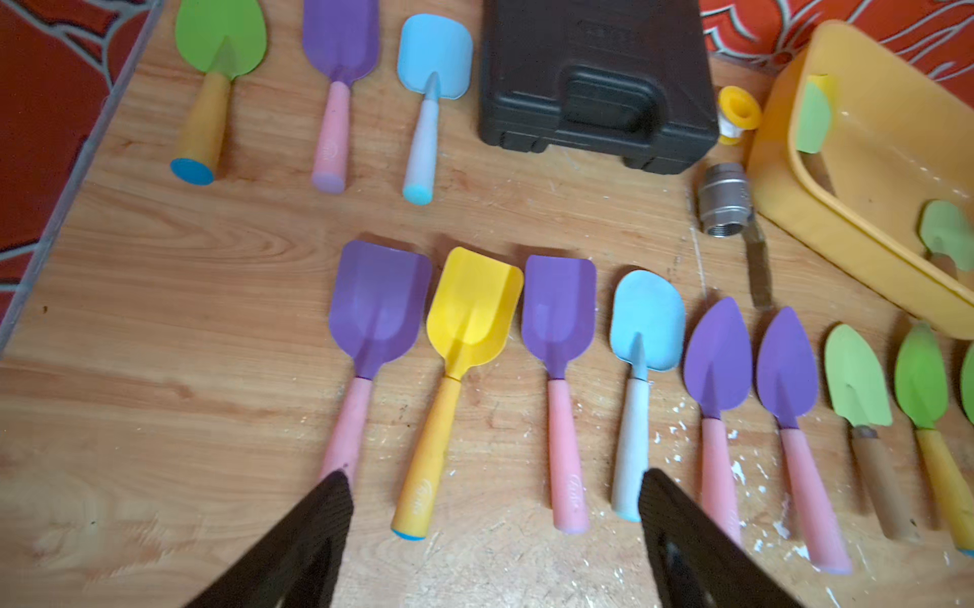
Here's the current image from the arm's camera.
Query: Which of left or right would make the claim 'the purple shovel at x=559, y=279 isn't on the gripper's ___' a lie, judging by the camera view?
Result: Right
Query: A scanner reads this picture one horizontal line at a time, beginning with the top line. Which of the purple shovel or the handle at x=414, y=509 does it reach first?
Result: The purple shovel
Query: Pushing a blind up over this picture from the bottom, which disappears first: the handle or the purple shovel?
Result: The handle
